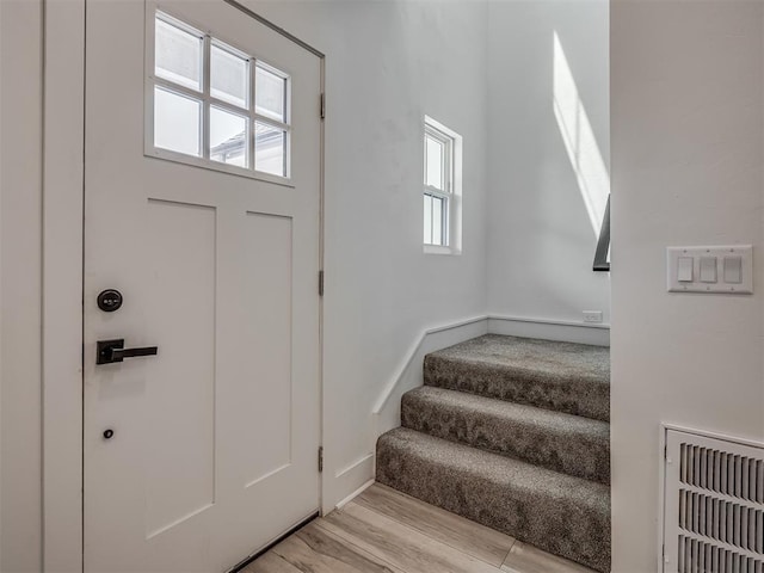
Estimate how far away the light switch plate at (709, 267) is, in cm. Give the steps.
Opposite edges: (666, 269), (752, 269)
Real size ≈ 25.9 cm
Size in pixels = 752 − 666 = 86 px
Focal length ≈ 390 px
Distance = focal length × real size / size in pixels = 390 × 25.9 / 86 = 117.5 cm
